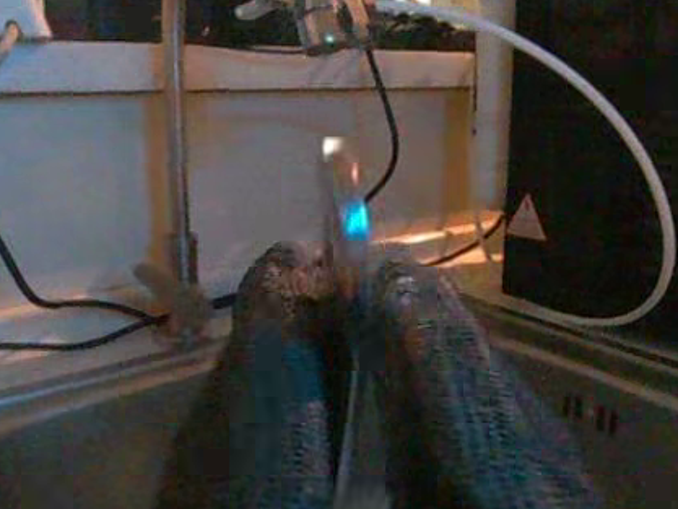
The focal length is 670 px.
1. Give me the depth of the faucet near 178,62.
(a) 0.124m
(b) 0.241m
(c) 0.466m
c
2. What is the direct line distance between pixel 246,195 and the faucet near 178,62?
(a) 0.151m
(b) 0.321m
a
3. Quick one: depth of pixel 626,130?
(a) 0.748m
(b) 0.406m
b
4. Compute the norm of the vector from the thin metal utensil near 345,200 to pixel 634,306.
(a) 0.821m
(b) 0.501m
b
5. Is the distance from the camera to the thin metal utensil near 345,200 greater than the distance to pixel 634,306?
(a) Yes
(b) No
b
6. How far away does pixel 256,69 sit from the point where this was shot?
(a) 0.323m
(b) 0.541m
b
